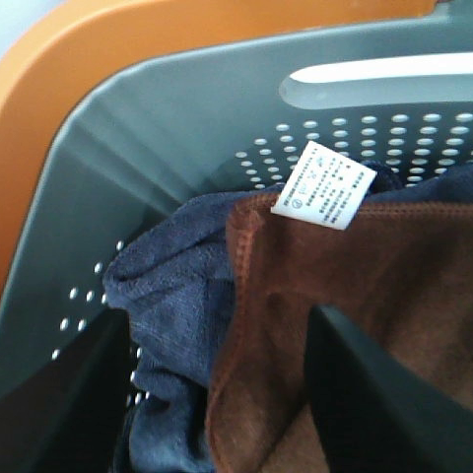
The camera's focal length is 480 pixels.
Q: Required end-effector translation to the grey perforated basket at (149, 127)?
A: 22 mm to the left / 41 mm up / 66 mm forward
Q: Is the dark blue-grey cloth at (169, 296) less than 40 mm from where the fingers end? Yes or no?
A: no
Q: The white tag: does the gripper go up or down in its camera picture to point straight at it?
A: up
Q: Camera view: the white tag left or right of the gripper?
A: right
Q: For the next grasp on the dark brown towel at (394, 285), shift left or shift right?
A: right
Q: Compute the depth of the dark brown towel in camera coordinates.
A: 178 mm
